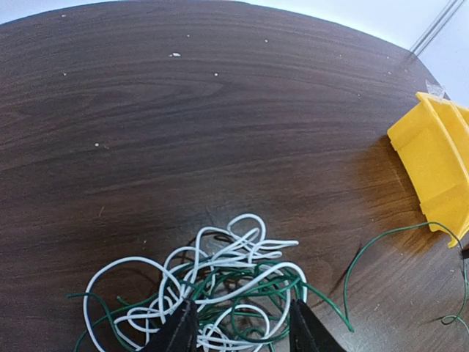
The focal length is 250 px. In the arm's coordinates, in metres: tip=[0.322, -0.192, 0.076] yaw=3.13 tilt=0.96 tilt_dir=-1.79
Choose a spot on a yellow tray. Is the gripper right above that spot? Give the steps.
Yellow tray: at (430, 137)
Where the gripper would land: (216, 310)
Offset right in the picture ~ 0.227 m
Offset up in the picture ~ 0.159 m
Picture right, in the arm's axes = (cos(yaw), sin(yaw)) = (cos(3.13), sin(3.13)) = (-1.000, 0.012)
Picture up, in the arm's axes = (-sin(yaw), cos(yaw)) = (-0.012, -1.000)
Move = offset right * picture right + offset up * picture up = 0.227 * (-1.000, 0.012) + 0.159 * (-0.012, -1.000) = (-0.229, -0.156) m
Goal = tip + move = (0.322, -0.192) + (-0.229, -0.156) = (0.093, -0.348) m
Length of the move = sqrt((-0.229)**2 + (-0.156)**2) = 0.277 m
Lined up (within 0.02 m)? 0.277 >= 0.02, so no
